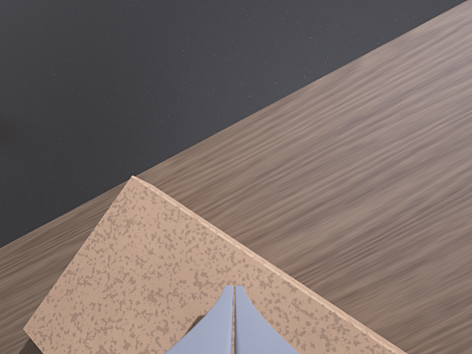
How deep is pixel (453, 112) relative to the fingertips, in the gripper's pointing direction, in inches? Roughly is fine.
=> 2 in
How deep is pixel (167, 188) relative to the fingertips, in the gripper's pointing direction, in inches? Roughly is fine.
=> 3 in
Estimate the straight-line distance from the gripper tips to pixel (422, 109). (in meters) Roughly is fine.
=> 0.16 m
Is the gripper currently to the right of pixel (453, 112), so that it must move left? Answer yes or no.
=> no
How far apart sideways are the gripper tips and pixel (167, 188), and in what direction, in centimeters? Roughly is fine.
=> left by 5 cm
